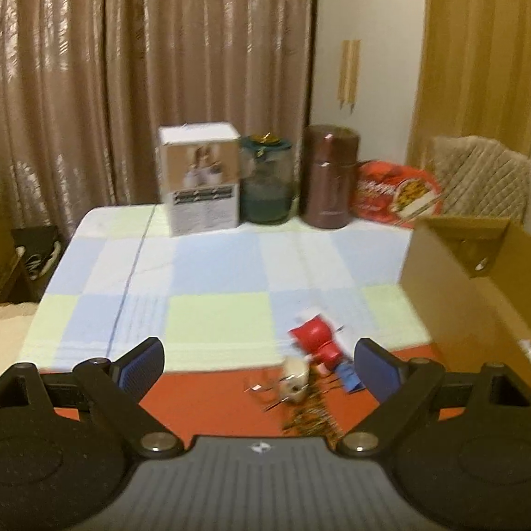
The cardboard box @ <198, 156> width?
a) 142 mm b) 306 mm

a)

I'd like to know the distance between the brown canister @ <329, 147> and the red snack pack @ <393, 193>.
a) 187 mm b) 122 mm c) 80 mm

a)

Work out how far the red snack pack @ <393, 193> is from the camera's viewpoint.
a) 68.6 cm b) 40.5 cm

a)

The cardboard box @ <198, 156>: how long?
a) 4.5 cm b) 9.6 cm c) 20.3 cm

c)

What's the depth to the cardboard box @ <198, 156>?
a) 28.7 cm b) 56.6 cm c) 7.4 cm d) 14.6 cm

b)

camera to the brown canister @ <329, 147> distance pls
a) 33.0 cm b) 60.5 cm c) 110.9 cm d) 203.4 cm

b)

